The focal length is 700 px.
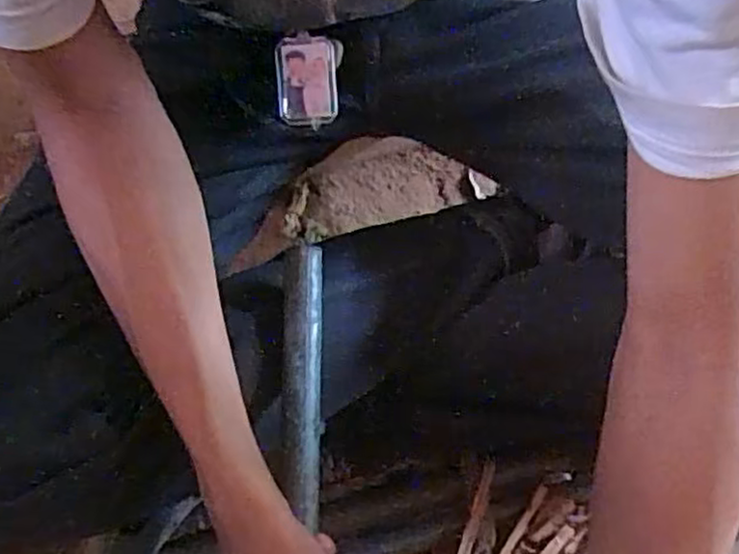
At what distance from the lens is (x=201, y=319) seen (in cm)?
39.5

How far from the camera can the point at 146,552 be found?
0.472m

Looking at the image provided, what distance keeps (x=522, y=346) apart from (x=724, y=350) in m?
0.245

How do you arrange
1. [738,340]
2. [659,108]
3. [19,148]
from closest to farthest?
[659,108] < [738,340] < [19,148]

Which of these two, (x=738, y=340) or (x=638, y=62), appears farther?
(x=738, y=340)

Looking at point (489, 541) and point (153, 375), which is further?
point (489, 541)

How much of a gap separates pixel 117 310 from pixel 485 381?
0.940 feet

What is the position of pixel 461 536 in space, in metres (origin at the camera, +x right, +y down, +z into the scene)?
(0.069, 0.194, 0.524)

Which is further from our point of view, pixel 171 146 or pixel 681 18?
pixel 171 146

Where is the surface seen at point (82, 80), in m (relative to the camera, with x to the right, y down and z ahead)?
(-0.153, -0.105, 0.374)

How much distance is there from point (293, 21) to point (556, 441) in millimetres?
363

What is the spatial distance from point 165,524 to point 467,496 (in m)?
0.221

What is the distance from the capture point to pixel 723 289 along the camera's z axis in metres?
0.292

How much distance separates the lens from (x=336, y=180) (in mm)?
709

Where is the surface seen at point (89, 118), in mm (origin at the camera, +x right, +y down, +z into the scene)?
(-149, -84, 374)

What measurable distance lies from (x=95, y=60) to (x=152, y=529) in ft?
0.999

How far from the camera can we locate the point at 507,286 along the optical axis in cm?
54.5

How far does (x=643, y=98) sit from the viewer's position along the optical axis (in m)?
0.271

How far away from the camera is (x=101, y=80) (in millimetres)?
383

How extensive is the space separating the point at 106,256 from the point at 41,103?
0.089 m

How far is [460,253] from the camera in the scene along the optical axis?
54.3 centimetres

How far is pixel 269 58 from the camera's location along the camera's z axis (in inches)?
18.77

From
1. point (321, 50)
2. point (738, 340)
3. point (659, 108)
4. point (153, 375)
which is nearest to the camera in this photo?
point (659, 108)
